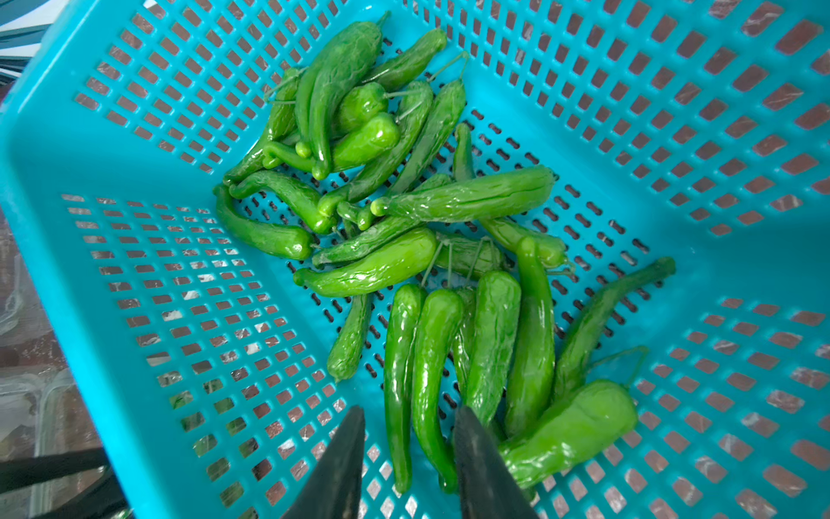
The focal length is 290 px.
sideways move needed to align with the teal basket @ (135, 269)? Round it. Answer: left by 15 centimetres
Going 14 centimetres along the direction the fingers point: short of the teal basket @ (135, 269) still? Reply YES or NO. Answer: NO
